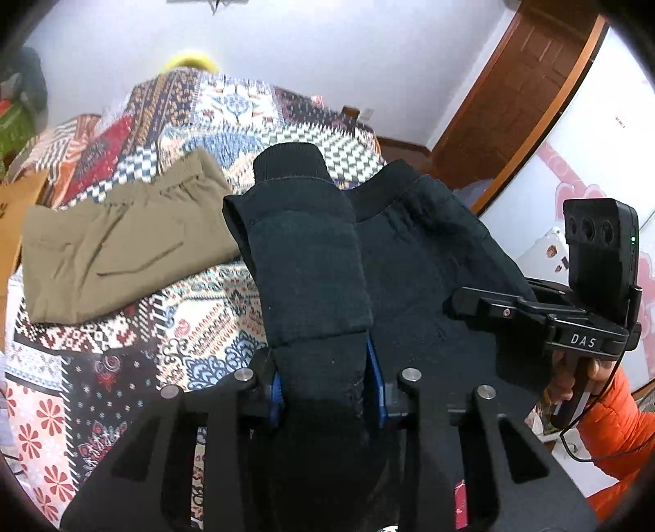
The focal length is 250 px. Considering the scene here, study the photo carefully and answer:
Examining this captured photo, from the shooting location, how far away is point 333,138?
513mm

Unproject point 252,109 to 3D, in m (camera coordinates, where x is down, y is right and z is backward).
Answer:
(-0.362, -0.179, -0.489)

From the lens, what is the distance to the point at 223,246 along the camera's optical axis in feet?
0.77

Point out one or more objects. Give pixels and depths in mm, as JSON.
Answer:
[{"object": "wooden door", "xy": [512, 102], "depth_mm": 1255}]

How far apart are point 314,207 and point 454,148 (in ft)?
7.64

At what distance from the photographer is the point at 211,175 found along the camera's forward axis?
0.930 feet

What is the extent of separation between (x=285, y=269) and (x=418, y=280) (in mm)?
119

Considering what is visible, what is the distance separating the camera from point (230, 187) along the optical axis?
307 millimetres

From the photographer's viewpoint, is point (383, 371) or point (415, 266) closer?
point (383, 371)

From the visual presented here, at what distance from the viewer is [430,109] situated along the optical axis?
5.957 feet

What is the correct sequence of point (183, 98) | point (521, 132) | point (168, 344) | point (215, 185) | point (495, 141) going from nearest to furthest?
1. point (168, 344)
2. point (215, 185)
3. point (183, 98)
4. point (521, 132)
5. point (495, 141)

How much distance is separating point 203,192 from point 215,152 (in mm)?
104

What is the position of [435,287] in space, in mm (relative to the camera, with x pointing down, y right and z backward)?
(17, 80, -178)

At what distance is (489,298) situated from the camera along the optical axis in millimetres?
145

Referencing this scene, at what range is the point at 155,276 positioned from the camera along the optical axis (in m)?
0.20

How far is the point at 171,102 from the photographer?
38.4 cm

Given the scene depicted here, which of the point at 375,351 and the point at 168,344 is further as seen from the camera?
the point at 168,344

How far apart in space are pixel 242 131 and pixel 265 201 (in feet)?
1.49
